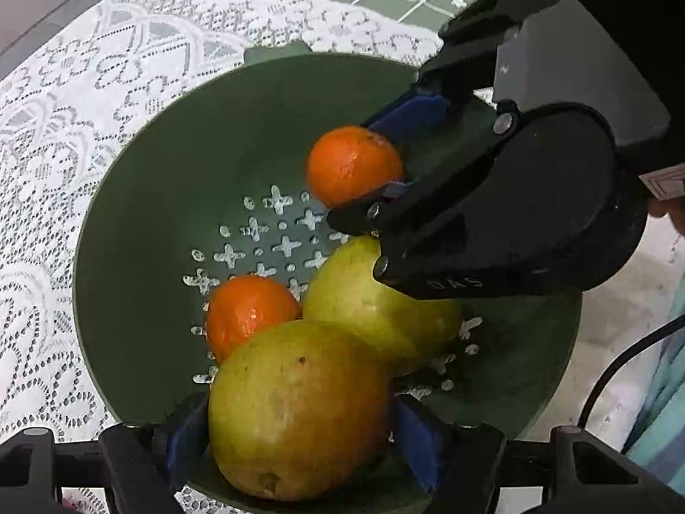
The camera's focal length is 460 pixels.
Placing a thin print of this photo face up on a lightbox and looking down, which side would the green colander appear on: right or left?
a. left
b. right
a.
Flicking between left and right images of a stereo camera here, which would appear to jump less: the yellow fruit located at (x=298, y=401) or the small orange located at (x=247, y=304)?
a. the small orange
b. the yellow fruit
a.
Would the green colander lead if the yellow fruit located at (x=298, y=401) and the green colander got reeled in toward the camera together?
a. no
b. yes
a.
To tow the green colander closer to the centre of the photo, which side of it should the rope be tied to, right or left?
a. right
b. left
a.
